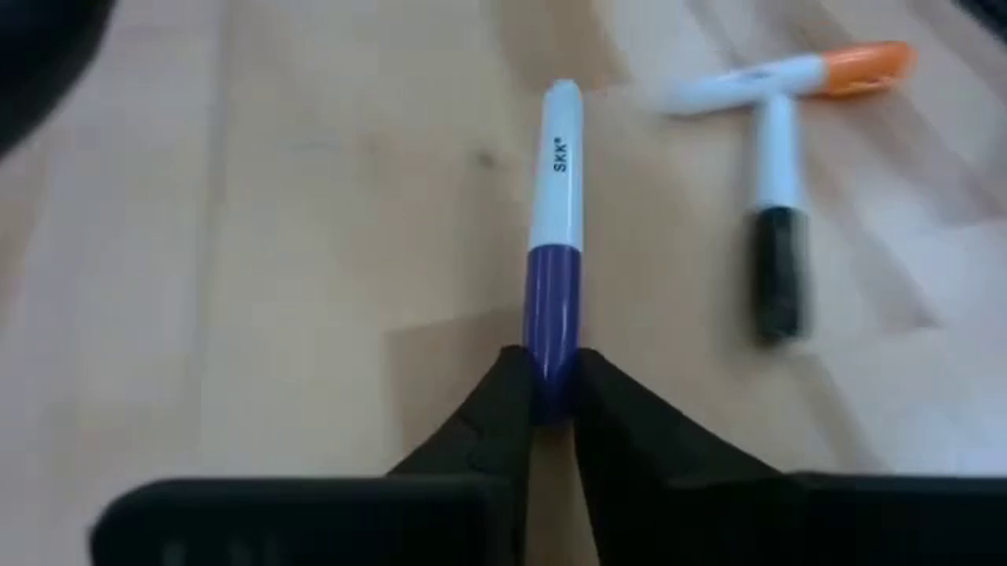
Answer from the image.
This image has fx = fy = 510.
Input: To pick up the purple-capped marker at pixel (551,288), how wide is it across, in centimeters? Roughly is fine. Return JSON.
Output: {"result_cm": 1}
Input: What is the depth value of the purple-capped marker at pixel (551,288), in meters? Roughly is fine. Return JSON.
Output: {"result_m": 0.10}
